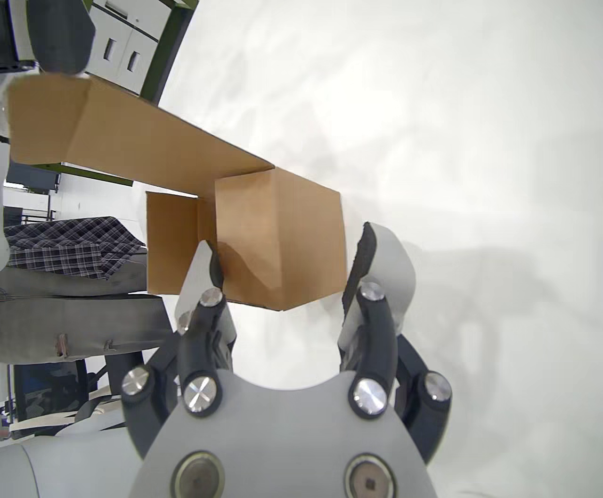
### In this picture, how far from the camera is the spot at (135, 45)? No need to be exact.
~1.28 m

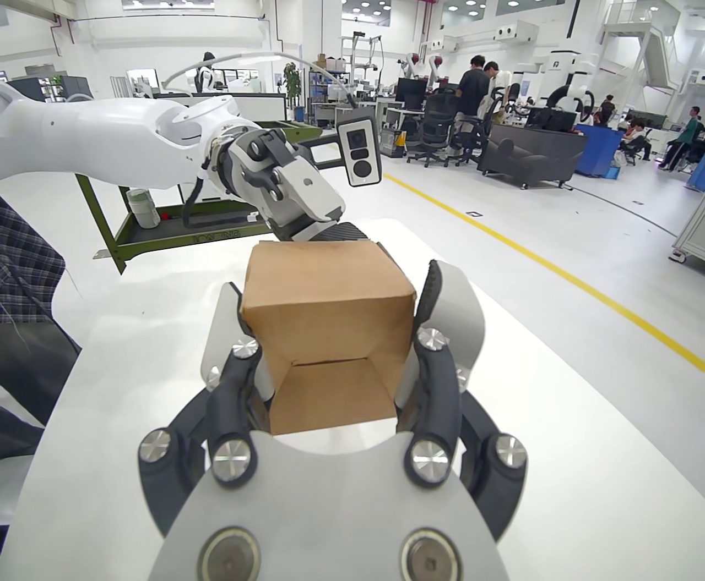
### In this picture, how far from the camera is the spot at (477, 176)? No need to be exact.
~4.06 m

